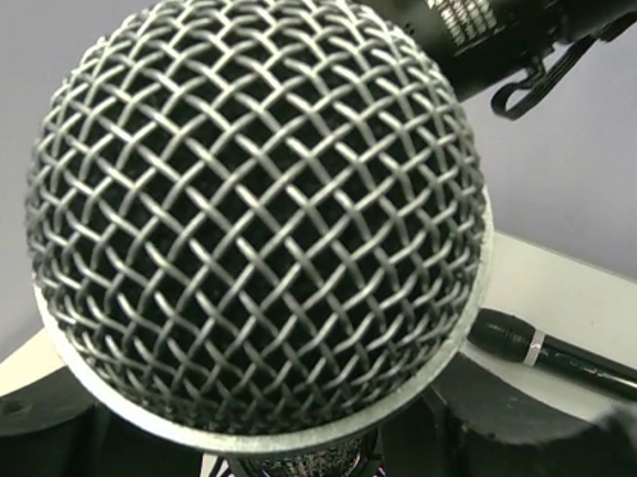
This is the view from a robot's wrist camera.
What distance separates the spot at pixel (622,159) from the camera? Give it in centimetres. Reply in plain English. The depth of the spot at pixel (622,159) is 65.7 cm.
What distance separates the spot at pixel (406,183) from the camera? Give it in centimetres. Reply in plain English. The depth of the spot at pixel (406,183) is 6.9 cm.
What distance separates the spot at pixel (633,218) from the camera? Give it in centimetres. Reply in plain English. The depth of the spot at pixel (633,218) is 69.2 cm.
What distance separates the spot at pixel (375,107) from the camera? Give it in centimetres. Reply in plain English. The depth of the spot at pixel (375,107) is 6.9 cm.
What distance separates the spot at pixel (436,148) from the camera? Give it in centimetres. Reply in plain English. The depth of the spot at pixel (436,148) is 7.2 cm.
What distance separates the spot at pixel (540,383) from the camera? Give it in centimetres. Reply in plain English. The depth of the spot at pixel (540,383) is 59.4 cm.
